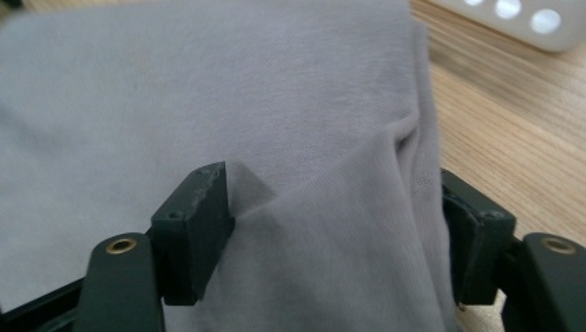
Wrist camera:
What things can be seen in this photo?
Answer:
Grey cloth, wooden surface, black gripper fingers, part of a white object with holes
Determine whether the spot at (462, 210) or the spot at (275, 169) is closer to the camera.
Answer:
The spot at (462, 210)
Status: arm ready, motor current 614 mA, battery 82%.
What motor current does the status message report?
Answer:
The motor current is 614 mA.
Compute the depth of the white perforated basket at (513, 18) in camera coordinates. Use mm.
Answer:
119 mm
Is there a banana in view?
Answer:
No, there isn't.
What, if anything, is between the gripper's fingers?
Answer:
A grey cloth
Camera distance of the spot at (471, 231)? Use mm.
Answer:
67 mm
